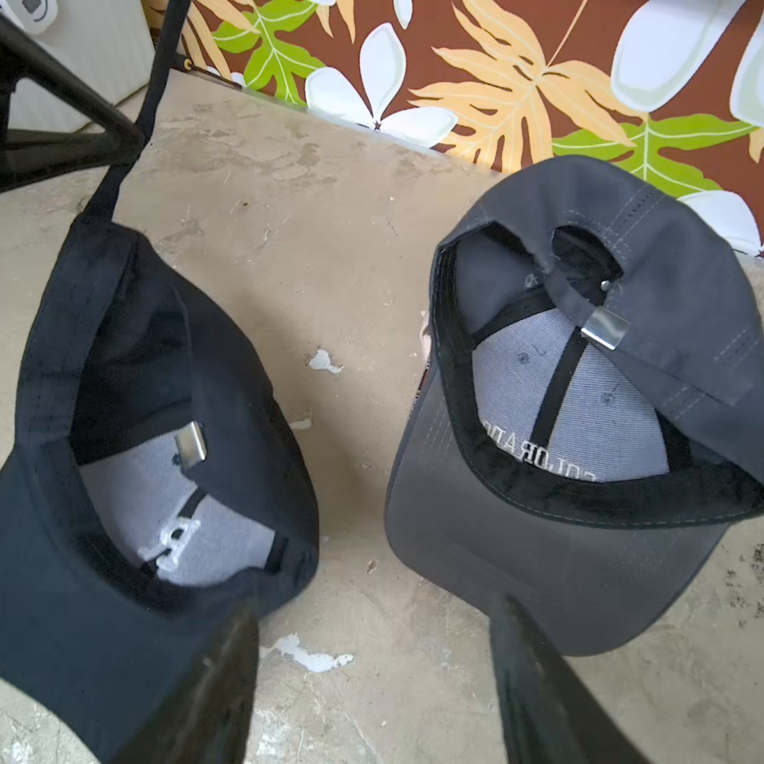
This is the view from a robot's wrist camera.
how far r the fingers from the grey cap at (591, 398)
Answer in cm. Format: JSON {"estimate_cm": 26.2}
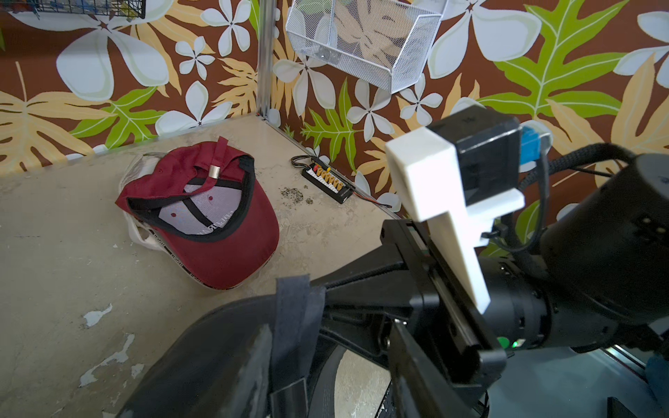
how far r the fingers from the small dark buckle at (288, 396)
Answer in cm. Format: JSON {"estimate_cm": 5.0}
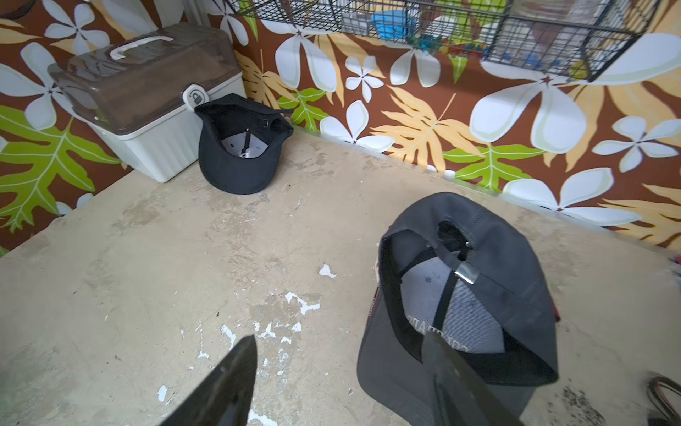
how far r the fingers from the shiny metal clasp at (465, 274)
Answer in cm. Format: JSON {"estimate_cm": 24.3}
